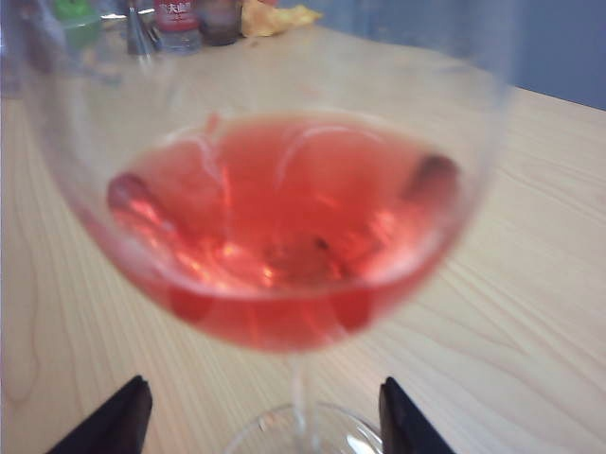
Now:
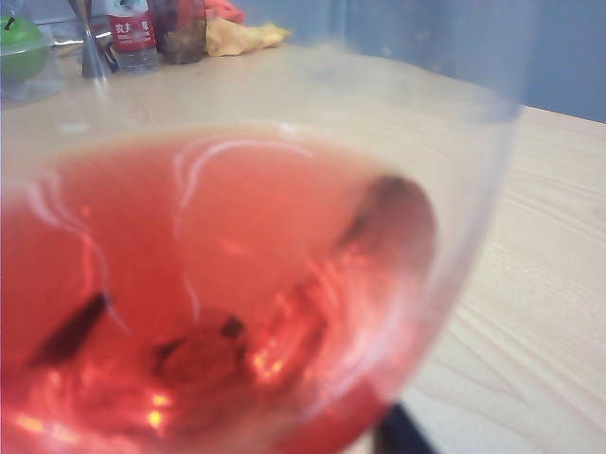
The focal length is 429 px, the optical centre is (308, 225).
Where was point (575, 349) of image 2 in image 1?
[571, 314]
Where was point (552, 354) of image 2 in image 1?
[551, 317]
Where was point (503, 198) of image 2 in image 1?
[515, 181]
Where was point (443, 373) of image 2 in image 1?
[455, 328]
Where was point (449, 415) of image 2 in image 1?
[459, 362]
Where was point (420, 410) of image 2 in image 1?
[435, 356]
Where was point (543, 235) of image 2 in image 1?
[550, 217]
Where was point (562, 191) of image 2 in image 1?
[571, 177]
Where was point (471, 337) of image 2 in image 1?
[480, 300]
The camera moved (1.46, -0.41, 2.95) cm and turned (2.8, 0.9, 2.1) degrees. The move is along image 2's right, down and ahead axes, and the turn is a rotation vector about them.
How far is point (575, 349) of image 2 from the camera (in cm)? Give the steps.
Same point in image 1: (571, 314)
Lens distortion: small
Corrected for the turn = (571, 314) rotated by (-2.8, -0.9, -2.1) degrees = (568, 325)
Disparity in y = 325 - 349 = -24 px
Pixels from centre = 325 - 225 = 100 px
Depth = (focal length * move down - pixels from centre * move ahead) / disparity = (429 * (-0.41) - 100 * 2.95) / (-24) = (-175.89 - 295) / (-24) = -470.89 / (-24) = 19.6 cm
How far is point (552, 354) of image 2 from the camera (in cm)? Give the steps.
Same point in image 1: (551, 317)
Lens distortion: small
Corrected for the turn = (551, 317) rotated by (-2.8, -0.9, -2.1) degrees = (548, 329)
Disparity in y = 329 - 354 = -25 px
Pixels from centre = 329 - 225 = 104 px
Depth = (focal length * move down - pixels from centre * move ahead) / disparity = (429 * (-0.41) - 104 * 2.95) / (-25) = (-175.89 - 306.8) / (-25) = -482.69 / (-25) = 19.3 cm
